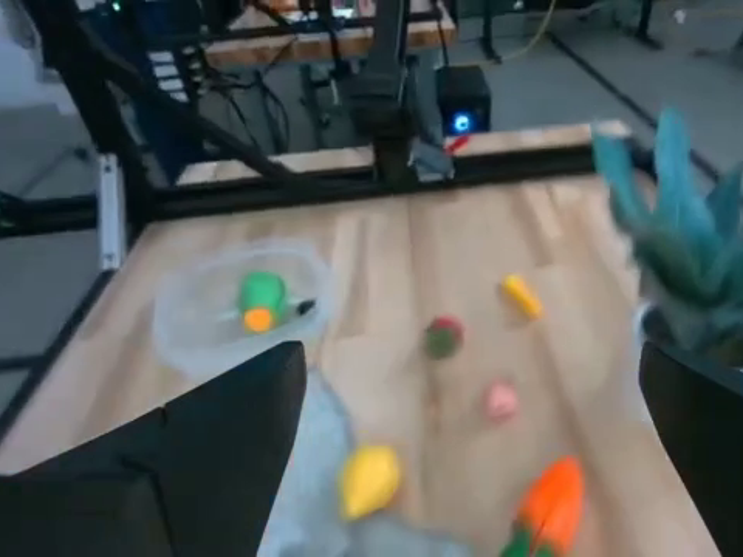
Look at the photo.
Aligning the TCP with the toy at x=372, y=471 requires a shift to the left.
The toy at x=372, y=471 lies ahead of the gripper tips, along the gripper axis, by 18.4 cm.
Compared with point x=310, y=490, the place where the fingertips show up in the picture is higher.
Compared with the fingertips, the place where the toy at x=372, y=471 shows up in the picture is lower.
